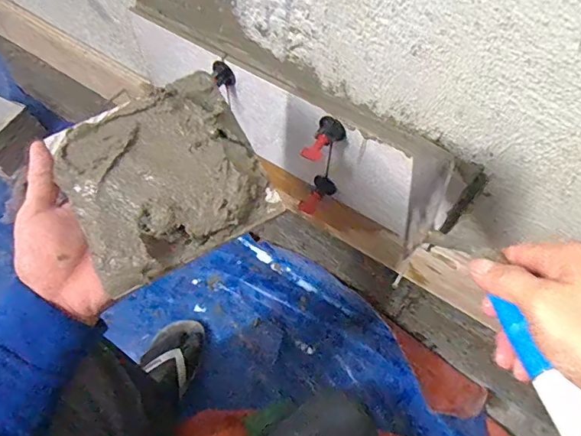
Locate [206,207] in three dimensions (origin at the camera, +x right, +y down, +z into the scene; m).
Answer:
(-0.065, -0.008, 0.341)

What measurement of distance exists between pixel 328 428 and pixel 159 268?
0.602 meters

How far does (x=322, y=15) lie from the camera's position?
1.323ft

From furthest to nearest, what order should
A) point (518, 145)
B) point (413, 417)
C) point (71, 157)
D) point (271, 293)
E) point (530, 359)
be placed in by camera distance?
point (271, 293), point (413, 417), point (518, 145), point (71, 157), point (530, 359)

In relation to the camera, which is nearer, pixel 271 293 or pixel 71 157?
pixel 71 157

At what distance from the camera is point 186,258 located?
0.344 m

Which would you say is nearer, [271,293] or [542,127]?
[542,127]

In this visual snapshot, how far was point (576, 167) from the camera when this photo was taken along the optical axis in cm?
36.8

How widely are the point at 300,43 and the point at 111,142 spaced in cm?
21.3

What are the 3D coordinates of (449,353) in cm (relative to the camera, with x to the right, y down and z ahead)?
(29.6, 25.3, 83.1)

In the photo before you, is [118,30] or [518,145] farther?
[118,30]

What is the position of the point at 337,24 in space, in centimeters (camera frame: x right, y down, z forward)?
(4.2, -17.5, 40.1)

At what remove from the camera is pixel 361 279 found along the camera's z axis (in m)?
0.826

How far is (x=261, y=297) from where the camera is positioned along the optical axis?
0.910 m

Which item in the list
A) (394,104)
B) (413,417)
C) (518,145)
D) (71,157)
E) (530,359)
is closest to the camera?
(530,359)

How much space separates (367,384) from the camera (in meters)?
0.826

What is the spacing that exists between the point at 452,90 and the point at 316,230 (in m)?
0.395

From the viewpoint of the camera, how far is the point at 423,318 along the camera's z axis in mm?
764

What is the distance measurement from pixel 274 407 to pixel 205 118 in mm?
645

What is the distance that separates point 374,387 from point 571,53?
0.671m

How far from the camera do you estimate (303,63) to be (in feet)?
1.532

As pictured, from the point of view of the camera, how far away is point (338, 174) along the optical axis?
0.551 meters

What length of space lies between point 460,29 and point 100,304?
1.134 feet
